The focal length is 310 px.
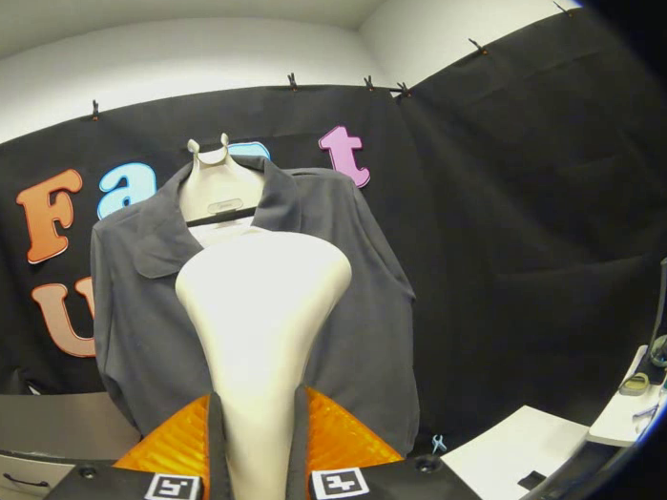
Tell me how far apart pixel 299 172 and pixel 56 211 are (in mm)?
926

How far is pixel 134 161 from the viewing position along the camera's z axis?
879 mm

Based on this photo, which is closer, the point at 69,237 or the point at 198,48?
the point at 69,237

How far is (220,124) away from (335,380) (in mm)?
1061

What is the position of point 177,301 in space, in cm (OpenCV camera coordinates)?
(-19.2, 7.4, 34.2)

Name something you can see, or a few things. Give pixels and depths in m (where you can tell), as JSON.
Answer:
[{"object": "cream garment steamer", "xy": [262, 309]}, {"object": "hanger", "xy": [218, 194]}, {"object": "dark grey shirt", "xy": [363, 327], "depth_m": 0.429}]

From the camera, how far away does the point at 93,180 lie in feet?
2.645

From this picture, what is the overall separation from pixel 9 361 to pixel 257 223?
3.929 feet

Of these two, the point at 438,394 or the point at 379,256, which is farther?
the point at 438,394

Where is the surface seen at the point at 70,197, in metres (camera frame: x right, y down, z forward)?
(-0.896, -0.227, 0.762)

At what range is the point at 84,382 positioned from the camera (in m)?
0.763

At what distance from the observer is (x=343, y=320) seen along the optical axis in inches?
16.72

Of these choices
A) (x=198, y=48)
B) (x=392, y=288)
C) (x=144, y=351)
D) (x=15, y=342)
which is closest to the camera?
(x=144, y=351)

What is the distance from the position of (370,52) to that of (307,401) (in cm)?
272.1

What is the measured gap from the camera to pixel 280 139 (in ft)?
3.605

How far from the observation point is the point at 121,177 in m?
0.854

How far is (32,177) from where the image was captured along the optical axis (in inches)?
26.64

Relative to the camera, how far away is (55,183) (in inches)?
28.61
